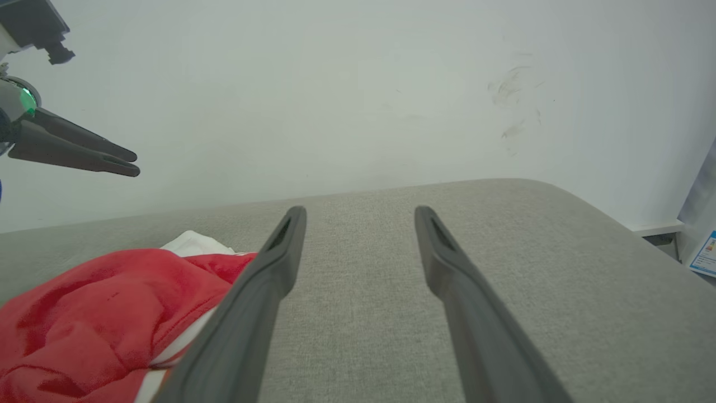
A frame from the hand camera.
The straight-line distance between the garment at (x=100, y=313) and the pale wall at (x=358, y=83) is four hundred eighty-five millimetres.
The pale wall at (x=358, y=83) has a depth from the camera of five hundred fourteen millimetres.
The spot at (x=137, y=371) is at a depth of one hundred thirty-six millimetres.
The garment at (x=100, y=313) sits one hundred fifty-eight millimetres from the camera.
